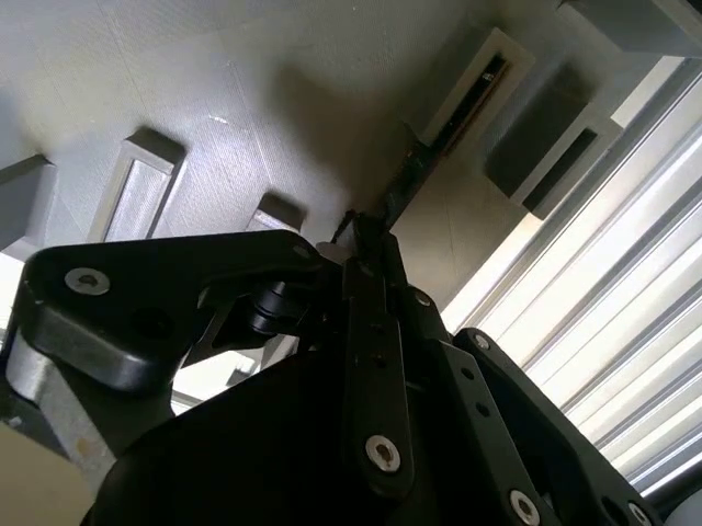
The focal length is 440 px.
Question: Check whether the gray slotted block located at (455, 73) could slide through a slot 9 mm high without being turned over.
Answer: no

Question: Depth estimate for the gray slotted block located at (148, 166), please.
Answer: 143 mm

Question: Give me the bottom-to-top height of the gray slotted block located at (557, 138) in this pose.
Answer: 22 mm

